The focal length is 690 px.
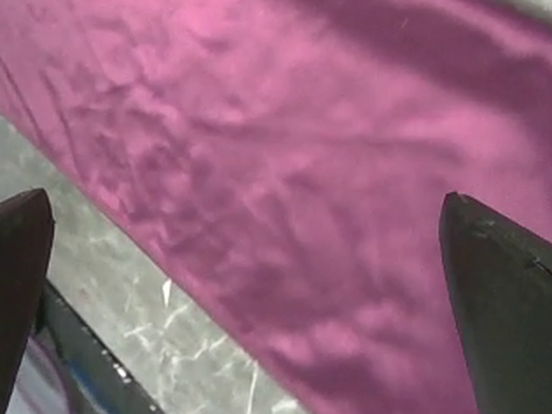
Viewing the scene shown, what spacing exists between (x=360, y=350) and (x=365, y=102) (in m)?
0.123

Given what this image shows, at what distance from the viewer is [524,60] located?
0.719 ft

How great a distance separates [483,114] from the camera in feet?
0.782

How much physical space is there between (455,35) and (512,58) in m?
0.022

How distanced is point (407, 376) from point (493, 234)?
0.209 m

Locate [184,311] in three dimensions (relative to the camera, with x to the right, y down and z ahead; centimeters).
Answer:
(-5.7, 6.4, 43.7)

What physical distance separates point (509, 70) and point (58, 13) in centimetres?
29.4

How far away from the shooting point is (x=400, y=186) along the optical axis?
0.907ft

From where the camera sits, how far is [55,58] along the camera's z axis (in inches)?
17.22

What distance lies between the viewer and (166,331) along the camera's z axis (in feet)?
1.520

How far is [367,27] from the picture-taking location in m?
0.257

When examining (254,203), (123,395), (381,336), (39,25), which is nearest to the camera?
(381,336)

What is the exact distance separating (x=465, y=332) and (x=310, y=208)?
0.185 metres

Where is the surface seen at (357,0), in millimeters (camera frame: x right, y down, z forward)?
(31, -79, 256)

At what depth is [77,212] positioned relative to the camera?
49.6cm

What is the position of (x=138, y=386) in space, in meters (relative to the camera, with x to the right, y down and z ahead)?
(-0.102, 0.132, 0.528)

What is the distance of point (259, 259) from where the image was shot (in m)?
0.359

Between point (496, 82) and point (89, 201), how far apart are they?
32.1cm

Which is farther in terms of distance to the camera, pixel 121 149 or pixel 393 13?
pixel 121 149

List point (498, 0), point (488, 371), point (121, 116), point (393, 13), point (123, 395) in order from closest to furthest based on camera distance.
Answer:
point (488, 371), point (498, 0), point (393, 13), point (121, 116), point (123, 395)

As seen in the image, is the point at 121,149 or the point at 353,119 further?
the point at 121,149

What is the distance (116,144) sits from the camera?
41.9cm

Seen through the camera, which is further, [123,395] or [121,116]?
[123,395]
